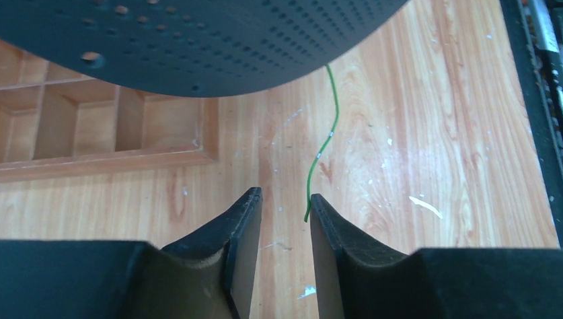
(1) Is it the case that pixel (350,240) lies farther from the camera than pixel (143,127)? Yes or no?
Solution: no
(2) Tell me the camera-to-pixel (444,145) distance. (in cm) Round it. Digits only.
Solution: 29
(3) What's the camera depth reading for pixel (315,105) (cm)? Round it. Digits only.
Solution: 31
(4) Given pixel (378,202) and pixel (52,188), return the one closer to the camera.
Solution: pixel (378,202)
